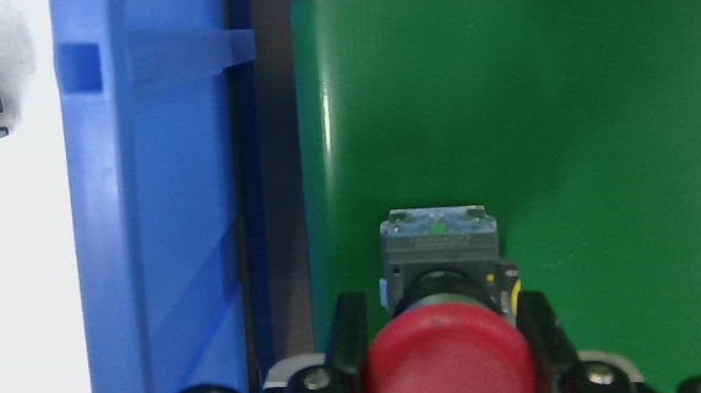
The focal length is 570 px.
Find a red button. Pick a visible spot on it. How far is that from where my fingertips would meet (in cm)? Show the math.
Where the fingertips would meet: at (439, 327), depth ≈ 16.0 cm
Red button: at (450, 359), depth ≈ 12.4 cm
Ahead = object depth - fingertip depth = 12.4 - 16.0 = -3.6 cm
Right of the fingertips ≈ 0.0 cm
Down from the fingertips ≈ -0.6 cm
Straight-line distance = √(ahead² + right² + down²) = √((-3.6)² + 0.0² + (-0.6)²) = 3.6 cm
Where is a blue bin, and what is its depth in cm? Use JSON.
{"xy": [145, 50], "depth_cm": 13.7}
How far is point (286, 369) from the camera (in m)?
0.135
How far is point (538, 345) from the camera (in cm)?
12.7
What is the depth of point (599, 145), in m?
0.193
